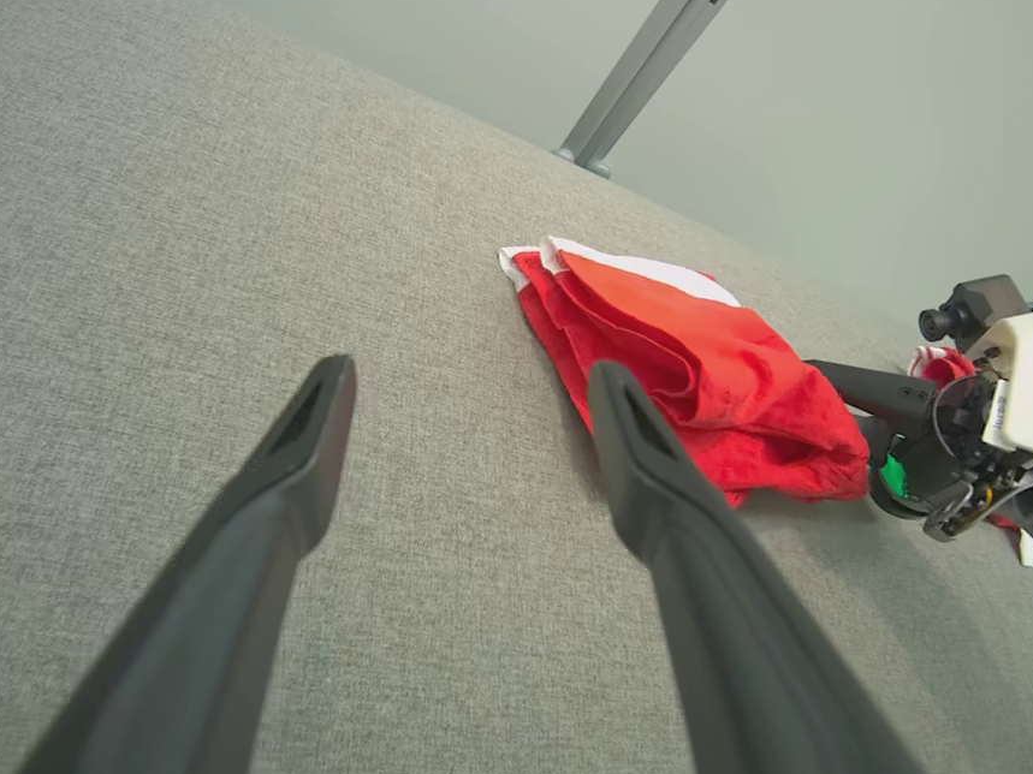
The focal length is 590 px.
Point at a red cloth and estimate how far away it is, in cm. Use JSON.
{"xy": [757, 412], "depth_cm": 26.7}
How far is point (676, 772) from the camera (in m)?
0.20
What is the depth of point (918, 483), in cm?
30.4
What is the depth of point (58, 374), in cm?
17.6
